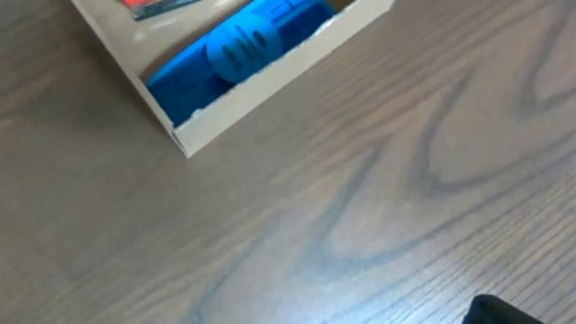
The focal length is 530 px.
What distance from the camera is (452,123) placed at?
399mm

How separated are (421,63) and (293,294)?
192mm

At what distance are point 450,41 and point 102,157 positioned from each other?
27.3cm

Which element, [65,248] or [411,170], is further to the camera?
[411,170]

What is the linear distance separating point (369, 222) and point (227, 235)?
10.0 cm

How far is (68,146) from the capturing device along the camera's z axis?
0.37m

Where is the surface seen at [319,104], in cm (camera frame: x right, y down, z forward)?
(2.2, -4.3, 39.3)

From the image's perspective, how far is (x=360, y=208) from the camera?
15.14 inches

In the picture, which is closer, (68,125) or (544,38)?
(68,125)

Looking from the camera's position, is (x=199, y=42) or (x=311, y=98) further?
(x=311, y=98)

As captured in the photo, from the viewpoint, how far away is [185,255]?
1.211ft

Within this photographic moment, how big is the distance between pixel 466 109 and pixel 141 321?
27.8 cm

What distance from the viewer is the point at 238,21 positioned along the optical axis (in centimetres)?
37.0

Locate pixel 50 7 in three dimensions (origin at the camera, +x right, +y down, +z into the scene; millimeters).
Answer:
(-187, -122, 388)

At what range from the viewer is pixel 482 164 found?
0.40 metres

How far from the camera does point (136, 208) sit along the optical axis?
371 mm

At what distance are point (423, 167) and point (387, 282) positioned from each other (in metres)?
0.09

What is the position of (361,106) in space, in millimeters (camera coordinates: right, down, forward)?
(52, -41, 396)

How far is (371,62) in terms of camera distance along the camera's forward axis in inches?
15.80

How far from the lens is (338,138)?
0.39 metres

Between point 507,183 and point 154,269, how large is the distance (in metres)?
0.26
